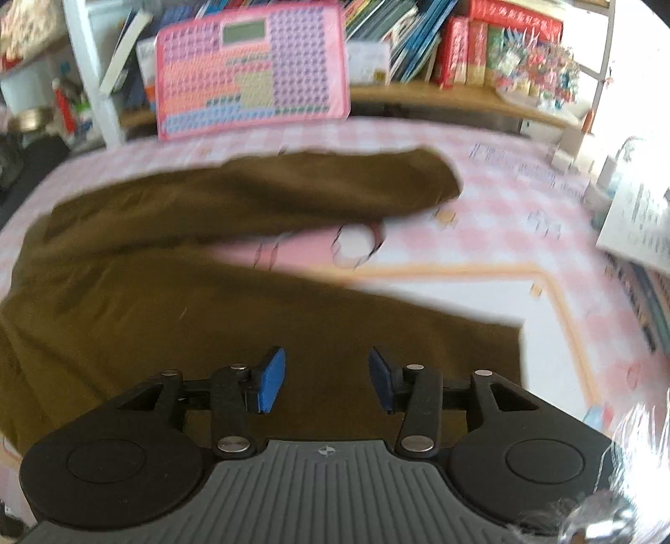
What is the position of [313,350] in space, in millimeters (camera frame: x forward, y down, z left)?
(192, 45, 6)

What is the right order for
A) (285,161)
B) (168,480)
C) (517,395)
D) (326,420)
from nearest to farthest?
(168,480) → (517,395) → (326,420) → (285,161)

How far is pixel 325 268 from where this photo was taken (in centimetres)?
24.5

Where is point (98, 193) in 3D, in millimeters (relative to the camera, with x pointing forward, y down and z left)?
(303, -106, 279)

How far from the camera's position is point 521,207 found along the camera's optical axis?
290 mm

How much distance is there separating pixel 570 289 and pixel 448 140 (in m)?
0.274

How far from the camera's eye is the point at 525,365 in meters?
0.181

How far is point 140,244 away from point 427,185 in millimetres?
258

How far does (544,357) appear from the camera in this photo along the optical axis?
182mm

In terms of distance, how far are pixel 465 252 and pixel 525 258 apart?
0.205 feet

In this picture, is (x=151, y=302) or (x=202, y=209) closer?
(x=151, y=302)

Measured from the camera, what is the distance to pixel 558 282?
0.224m

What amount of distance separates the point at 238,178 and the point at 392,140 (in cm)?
23.7

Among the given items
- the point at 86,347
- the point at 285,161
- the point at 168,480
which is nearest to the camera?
the point at 168,480

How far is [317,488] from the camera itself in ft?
0.148

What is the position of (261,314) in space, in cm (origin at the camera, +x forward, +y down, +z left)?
(21.1, 2.4, 4.2)

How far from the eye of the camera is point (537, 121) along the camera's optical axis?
0.414 meters

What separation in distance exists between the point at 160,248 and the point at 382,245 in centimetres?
18.8

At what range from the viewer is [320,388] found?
0.576 feet

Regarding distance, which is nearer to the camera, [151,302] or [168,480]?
[168,480]

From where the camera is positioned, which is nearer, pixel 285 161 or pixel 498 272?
pixel 498 272

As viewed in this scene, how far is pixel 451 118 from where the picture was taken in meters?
0.473

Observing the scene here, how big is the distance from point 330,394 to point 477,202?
9.80 inches
